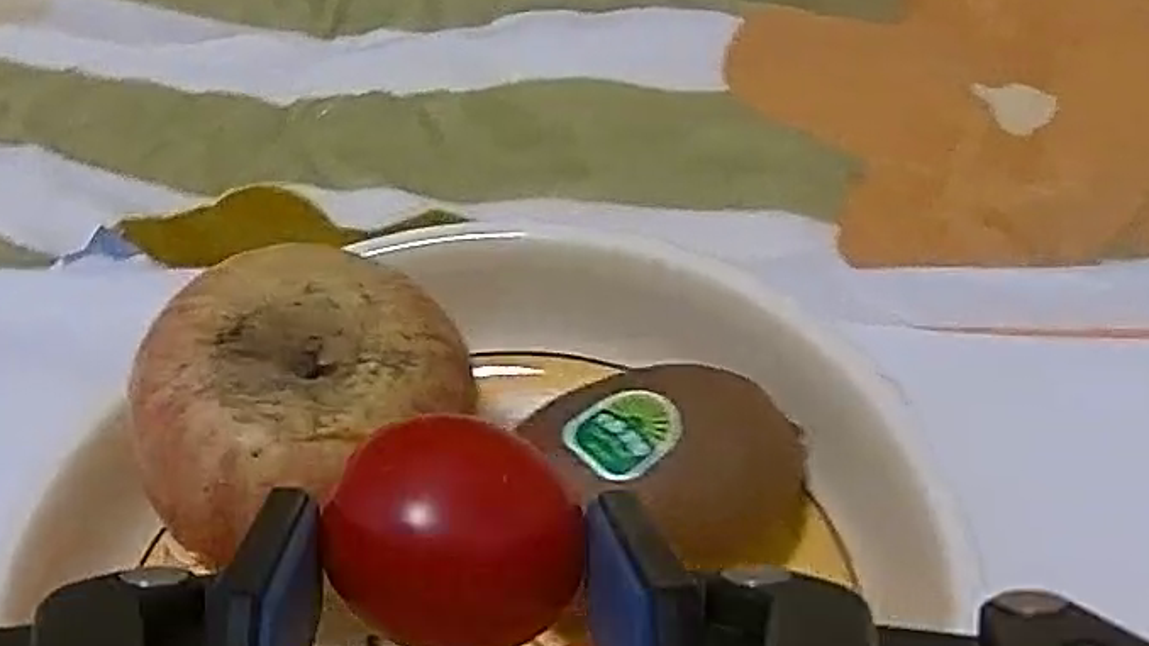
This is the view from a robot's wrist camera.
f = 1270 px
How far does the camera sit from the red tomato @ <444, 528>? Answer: 14.0cm.
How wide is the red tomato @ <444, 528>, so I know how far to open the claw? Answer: 3.1cm.
